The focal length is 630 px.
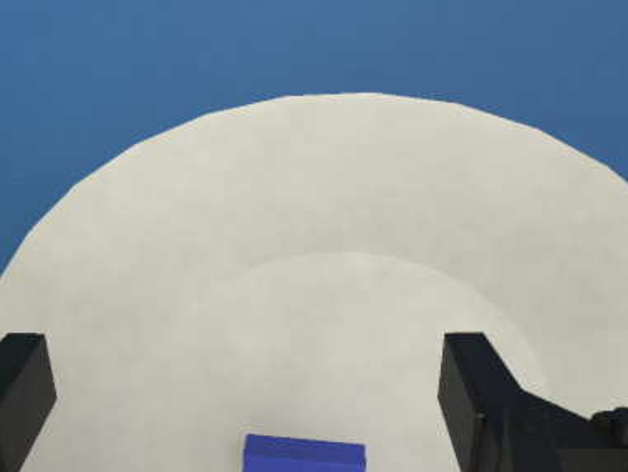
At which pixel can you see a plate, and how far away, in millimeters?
[338, 328], 222 millimeters

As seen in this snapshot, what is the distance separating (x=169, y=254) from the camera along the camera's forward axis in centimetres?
20.6

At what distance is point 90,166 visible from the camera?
20.4cm

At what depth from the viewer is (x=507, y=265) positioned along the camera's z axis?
20.5 centimetres

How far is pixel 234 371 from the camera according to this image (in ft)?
0.76

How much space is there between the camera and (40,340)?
119 millimetres

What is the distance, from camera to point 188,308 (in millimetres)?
221

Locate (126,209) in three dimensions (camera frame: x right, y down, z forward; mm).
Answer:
(-58, -8, 192)

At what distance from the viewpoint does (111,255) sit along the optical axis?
7.95 inches

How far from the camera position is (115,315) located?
0.22 meters
